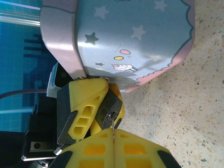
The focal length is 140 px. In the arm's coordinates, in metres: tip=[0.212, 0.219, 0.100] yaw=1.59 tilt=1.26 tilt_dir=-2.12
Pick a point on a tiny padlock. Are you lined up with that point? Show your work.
Tiny padlock: at (110, 117)
Spot straight below the gripper: (206, 124)
Gap right in the picture: about -0.028 m
Gap up in the picture: about 0.009 m
Picture right, in the arm's axes = (cos(yaw), sin(yaw)) = (cos(1.59), sin(1.59)) = (-0.019, 1.000)
Picture up, in the arm's axes = (-sin(yaw), cos(yaw)) = (-1.000, -0.019)
Move = gap right * picture right + gap up * picture up = -0.028 * (-0.019, 1.000) + 0.009 * (-1.000, -0.019) = (-0.008, -0.028) m
Target = tip + move = (0.212, 0.219) + (-0.008, -0.028) = (0.204, 0.191) m
Distance to move = sqrt((-0.008)^2 + (-0.028)^2) = 0.029 m
Lined up (within 0.02 m)? 0.029 >= 0.02, so no
